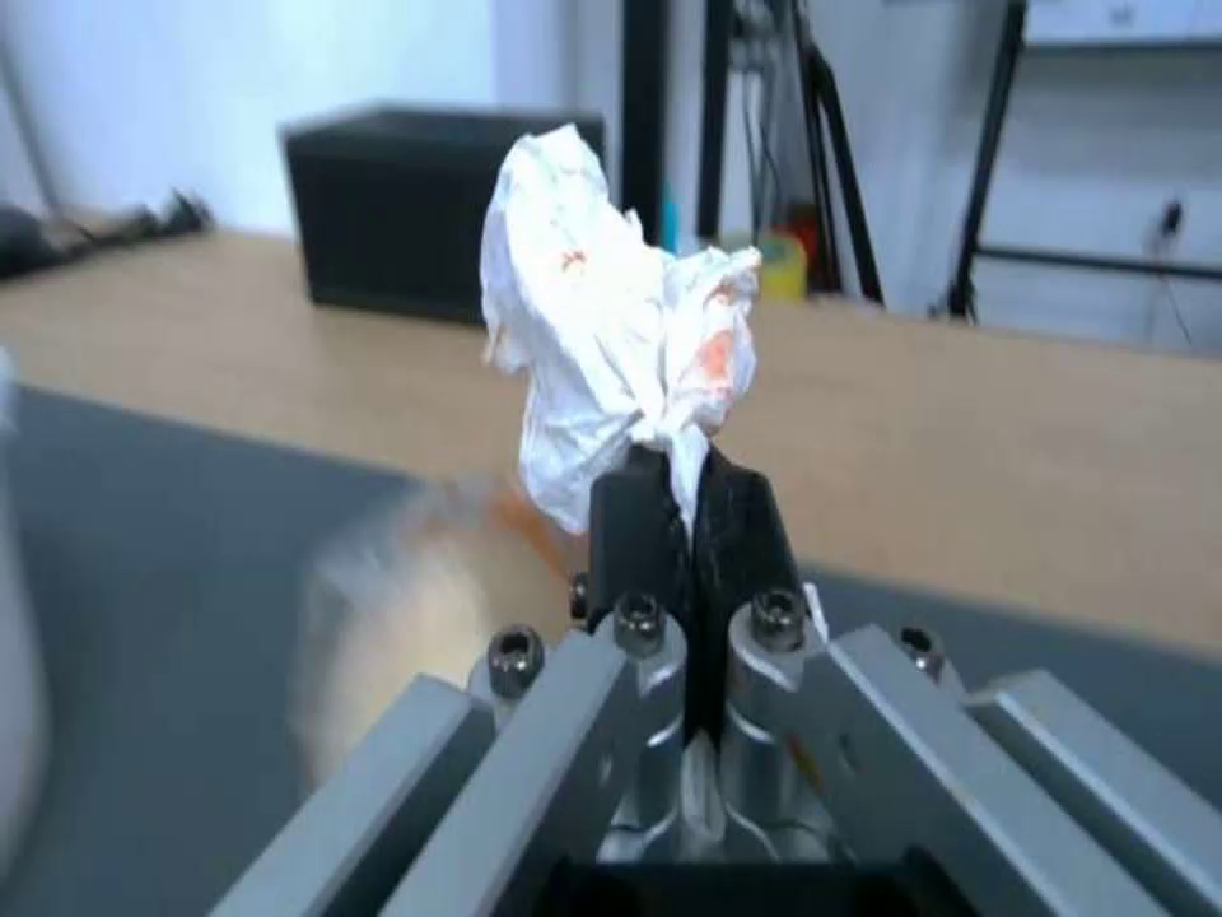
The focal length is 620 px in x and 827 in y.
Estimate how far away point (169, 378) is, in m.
0.398
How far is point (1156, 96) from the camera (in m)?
2.060
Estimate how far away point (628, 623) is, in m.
0.089
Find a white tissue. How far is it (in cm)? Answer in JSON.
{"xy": [630, 335], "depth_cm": 12.8}
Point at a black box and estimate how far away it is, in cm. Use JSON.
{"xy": [392, 182], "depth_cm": 41.5}
